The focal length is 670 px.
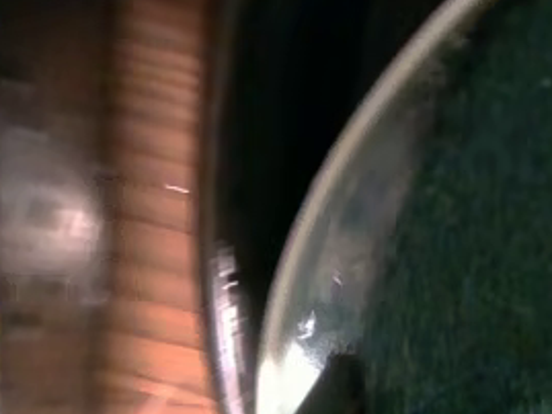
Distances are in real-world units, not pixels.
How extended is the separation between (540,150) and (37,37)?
2.65 inches

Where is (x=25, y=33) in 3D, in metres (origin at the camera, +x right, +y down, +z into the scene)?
(-0.033, -0.023, 0.094)

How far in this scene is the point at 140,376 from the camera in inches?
4.91

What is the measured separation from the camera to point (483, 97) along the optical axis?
7.7 cm

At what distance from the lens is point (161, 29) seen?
8.9cm

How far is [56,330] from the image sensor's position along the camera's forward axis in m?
0.12

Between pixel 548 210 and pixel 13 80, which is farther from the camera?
pixel 13 80

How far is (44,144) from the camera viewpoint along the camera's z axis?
4.06 inches

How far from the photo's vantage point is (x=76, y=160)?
103 mm

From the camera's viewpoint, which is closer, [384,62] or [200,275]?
[384,62]

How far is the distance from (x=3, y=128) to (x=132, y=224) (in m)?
0.02

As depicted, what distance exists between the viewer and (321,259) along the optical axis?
0.10 m

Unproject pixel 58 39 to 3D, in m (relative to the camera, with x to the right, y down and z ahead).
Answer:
(-0.028, -0.022, 0.094)

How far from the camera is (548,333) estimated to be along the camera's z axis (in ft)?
0.24

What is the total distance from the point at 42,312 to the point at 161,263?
0.03 m

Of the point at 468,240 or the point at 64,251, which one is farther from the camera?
the point at 64,251

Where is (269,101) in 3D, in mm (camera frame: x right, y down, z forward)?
(-1, -15, 92)

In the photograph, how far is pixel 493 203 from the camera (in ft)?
0.25

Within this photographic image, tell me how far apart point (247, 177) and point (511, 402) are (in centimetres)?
4.7

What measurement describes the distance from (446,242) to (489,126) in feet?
0.05
